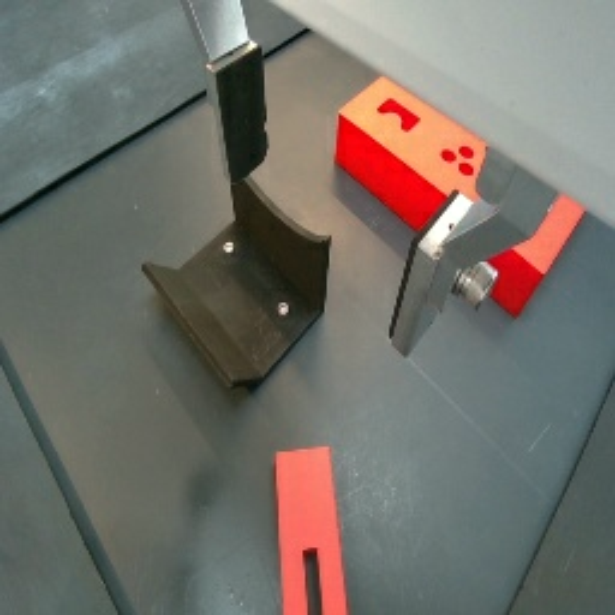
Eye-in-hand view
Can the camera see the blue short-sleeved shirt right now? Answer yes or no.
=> no
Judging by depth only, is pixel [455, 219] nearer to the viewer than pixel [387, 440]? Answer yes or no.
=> yes
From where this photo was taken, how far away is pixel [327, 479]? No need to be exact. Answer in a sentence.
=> Looking through the camera, pixel [327, 479] is about 10 in away.
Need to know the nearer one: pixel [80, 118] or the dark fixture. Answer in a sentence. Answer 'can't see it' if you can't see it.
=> Comparing pixel [80, 118] and the dark fixture, the smaller distance from the camera belongs to the dark fixture.
